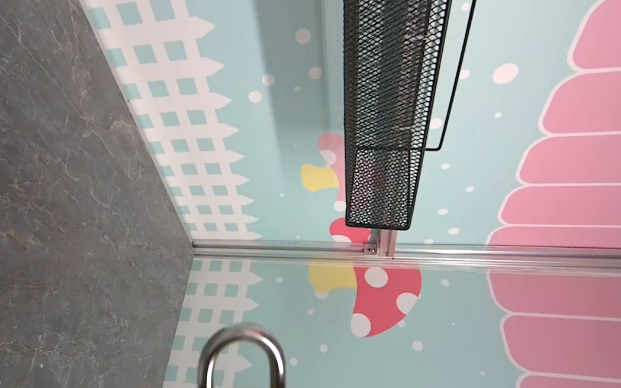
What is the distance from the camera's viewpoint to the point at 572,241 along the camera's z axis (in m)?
0.886

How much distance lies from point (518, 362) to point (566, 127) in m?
0.387

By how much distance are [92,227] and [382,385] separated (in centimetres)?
57.3

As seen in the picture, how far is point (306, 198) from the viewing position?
0.812 metres

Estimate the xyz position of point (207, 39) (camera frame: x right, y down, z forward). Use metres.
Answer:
(-0.153, -0.210, 0.560)

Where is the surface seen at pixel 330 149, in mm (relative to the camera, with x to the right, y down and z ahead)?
(27, -73, 721)

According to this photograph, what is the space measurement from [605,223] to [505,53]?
0.439m

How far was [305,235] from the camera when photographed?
906mm

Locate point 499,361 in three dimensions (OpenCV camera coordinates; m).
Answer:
(0.325, 0.281, 0.784)

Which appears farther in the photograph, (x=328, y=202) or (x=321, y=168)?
(x=328, y=202)

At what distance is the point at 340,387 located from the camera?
756mm

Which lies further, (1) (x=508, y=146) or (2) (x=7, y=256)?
(1) (x=508, y=146)

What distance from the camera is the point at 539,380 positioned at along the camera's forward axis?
0.766 m

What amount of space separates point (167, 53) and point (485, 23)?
17.02 inches

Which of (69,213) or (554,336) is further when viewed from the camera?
(554,336)

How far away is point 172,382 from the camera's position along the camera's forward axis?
755mm

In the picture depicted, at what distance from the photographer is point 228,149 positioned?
71.6cm

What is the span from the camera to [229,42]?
56.4 cm

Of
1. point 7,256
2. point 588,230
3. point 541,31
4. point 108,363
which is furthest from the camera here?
point 588,230

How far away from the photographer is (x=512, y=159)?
2.401 feet

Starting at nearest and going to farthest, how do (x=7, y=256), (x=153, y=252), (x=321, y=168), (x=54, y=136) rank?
(x=7, y=256) → (x=54, y=136) → (x=153, y=252) → (x=321, y=168)

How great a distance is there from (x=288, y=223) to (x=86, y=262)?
46.6 cm

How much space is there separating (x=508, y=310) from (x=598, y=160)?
0.955ft
